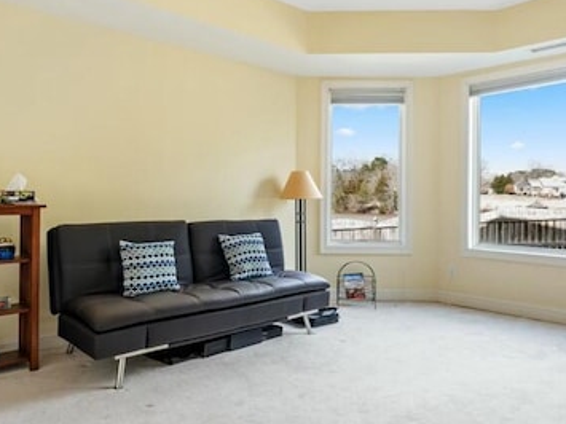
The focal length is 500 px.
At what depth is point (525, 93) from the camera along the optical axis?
4.81m

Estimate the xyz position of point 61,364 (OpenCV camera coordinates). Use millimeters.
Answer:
(-1465, 1007, 3494)

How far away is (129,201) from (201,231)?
2.10 feet

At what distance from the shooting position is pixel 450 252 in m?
5.24

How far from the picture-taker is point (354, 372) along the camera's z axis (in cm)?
329

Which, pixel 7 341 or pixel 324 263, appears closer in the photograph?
pixel 7 341

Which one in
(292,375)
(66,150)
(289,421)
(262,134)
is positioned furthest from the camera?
(262,134)

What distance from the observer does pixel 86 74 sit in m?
3.91

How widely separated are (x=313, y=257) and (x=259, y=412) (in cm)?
277

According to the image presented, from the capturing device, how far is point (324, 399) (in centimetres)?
287

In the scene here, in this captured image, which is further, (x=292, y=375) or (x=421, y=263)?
(x=421, y=263)

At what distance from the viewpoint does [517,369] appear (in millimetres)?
3297

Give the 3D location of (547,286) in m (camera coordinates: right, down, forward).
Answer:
(2.44, 0.68, 4.54)

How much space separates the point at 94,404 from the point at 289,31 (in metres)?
3.23

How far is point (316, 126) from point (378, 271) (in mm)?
1684

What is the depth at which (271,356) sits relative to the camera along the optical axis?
362cm

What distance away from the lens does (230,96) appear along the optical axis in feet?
15.8

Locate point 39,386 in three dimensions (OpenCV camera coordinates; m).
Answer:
(-1.42, 1.02, 3.10)

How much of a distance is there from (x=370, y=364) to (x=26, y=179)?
8.89ft

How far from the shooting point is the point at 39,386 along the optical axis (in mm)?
3098

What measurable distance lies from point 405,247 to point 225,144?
7.20ft

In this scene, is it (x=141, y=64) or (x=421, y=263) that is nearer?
(x=141, y=64)

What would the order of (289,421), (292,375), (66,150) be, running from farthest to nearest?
(66,150), (292,375), (289,421)
